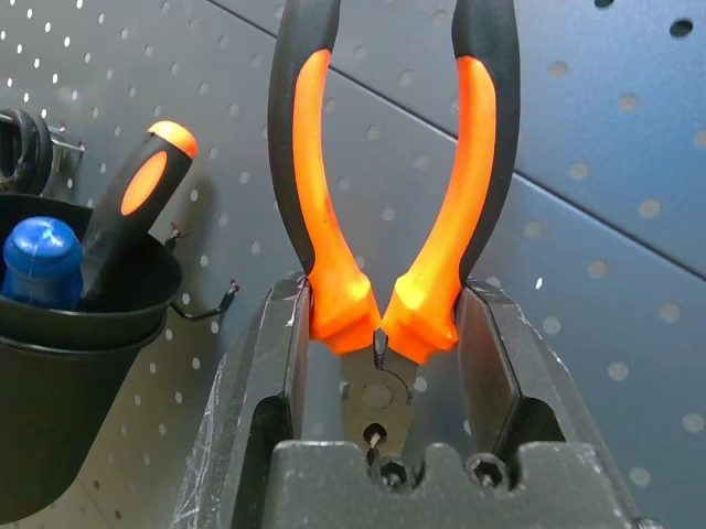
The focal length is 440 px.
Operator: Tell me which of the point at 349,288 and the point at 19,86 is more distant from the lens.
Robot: point at 19,86
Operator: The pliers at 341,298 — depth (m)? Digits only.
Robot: 0.113
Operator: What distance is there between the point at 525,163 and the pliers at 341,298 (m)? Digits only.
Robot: 0.092
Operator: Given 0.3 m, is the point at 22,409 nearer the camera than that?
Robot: yes
